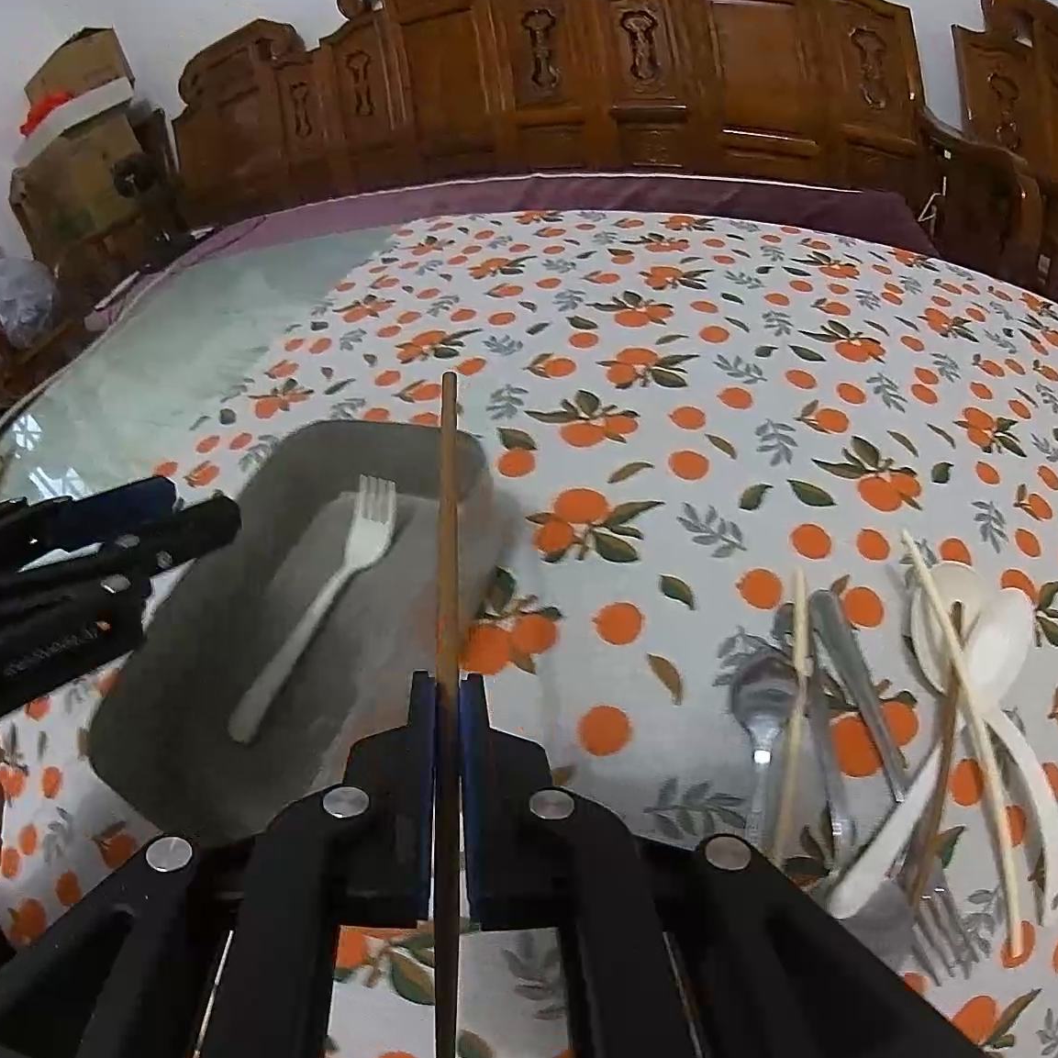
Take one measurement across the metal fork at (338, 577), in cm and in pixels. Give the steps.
Real size ~ 14.8 cm
Edges: (249, 743), (391, 481)
Apparent size = sqrt((391 - 249)**2 + (743 - 481)**2) = 298 px
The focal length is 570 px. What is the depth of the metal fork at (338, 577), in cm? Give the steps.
Depth = focal length * real size / apparent size = 570 * 14.8 / 298 = 28.3 cm
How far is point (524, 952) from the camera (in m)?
0.162
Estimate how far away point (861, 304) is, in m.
0.332
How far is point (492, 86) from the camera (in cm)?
95.3
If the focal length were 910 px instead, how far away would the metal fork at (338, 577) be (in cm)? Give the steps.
Depth = focal length * real size / apparent size = 910 * 14.8 / 298 = 45.2 cm
